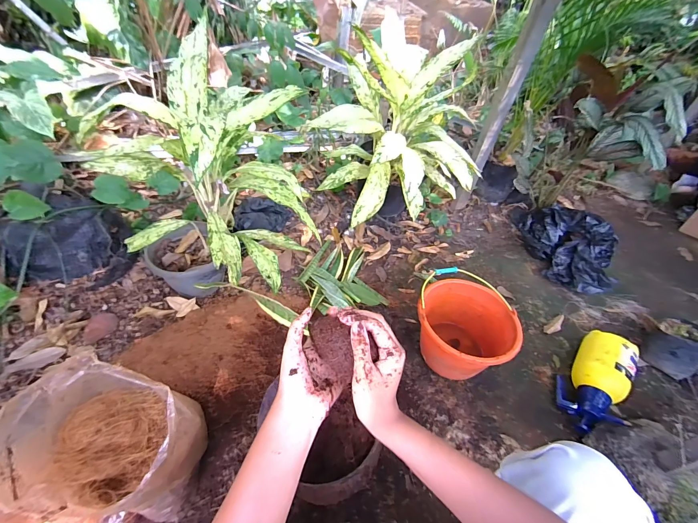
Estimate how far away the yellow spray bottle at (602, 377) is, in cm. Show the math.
Edges: (587, 333), (587, 434)
Physical size ≈ 28.4 cm
Size in the image = 434 - 333 = 101 px
Focal length ≈ 310 px
Distance from the camera = focal length × physical size / size in the image = 310 × 28.4 / 101 = 87.2 cm
